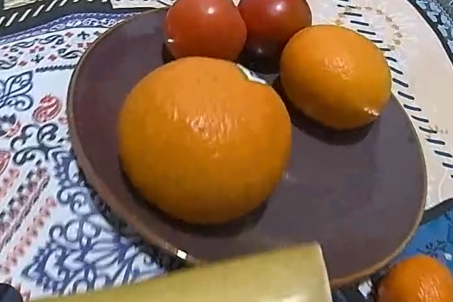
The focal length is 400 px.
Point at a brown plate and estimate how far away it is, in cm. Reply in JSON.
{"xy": [351, 192], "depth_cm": 19.1}
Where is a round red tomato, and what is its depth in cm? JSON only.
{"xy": [203, 21], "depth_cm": 19.8}
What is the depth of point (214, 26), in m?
0.20
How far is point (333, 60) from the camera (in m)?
0.19
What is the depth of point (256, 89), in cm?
14.3
